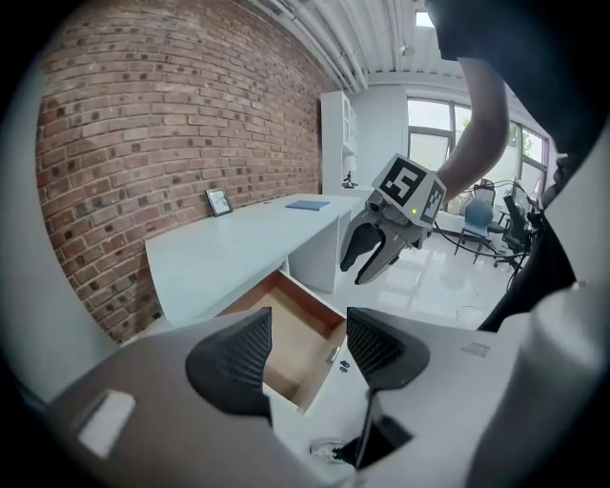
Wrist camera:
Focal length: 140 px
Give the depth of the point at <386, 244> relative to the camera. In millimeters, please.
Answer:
Approximately 196 mm.
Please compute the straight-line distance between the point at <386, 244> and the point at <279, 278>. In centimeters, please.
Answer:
It comes to 39.0 cm.
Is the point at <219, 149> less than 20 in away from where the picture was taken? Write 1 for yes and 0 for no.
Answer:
0
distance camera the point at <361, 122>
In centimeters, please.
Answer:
200.1 cm or so.
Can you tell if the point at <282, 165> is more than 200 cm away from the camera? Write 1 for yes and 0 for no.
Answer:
0
